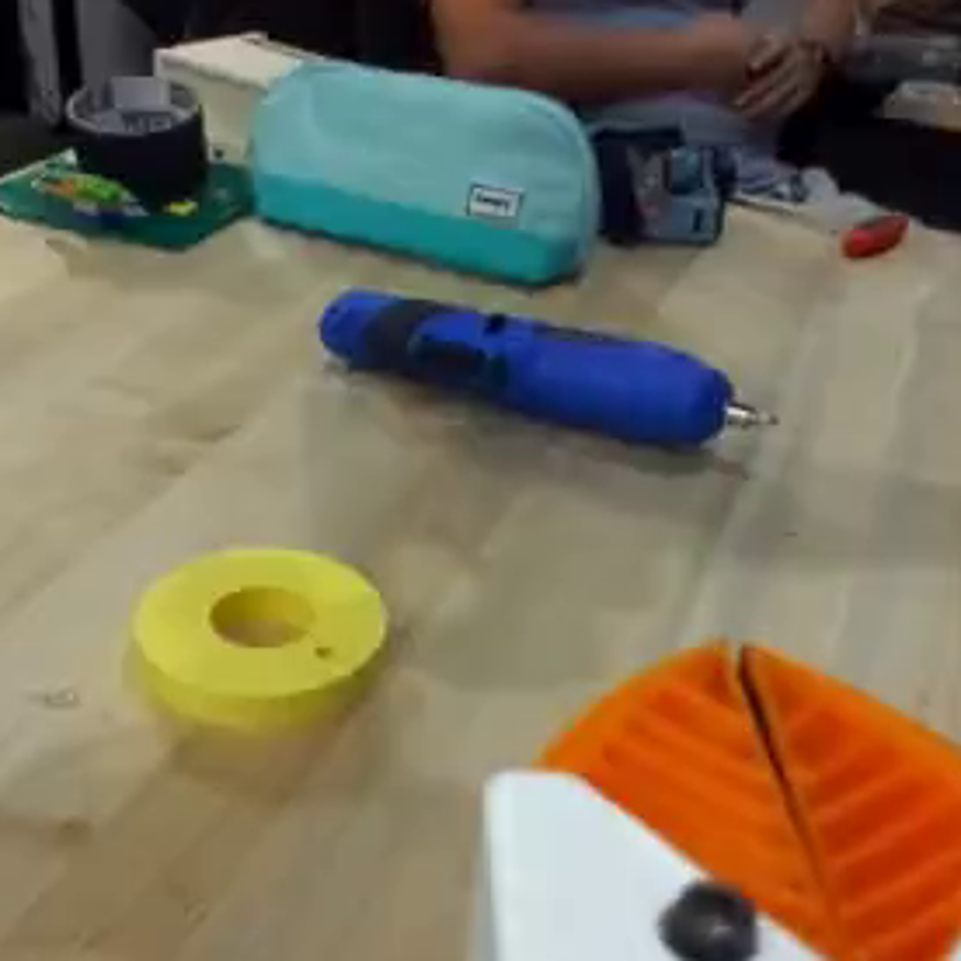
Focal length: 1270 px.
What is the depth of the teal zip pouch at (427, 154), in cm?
74.8
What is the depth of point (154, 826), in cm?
38.9
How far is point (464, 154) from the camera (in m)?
0.755
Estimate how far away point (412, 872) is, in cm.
37.9
